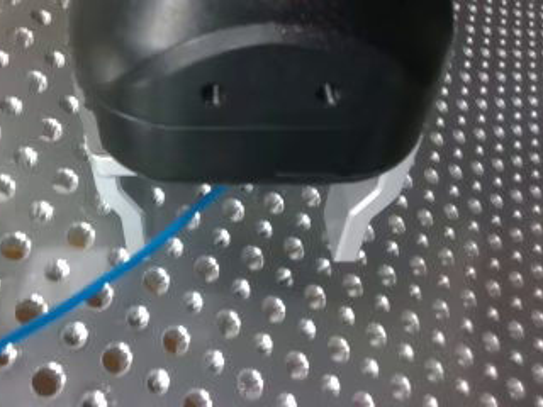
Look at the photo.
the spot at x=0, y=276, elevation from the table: 0.0 centimeters
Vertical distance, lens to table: 15.1 centimeters
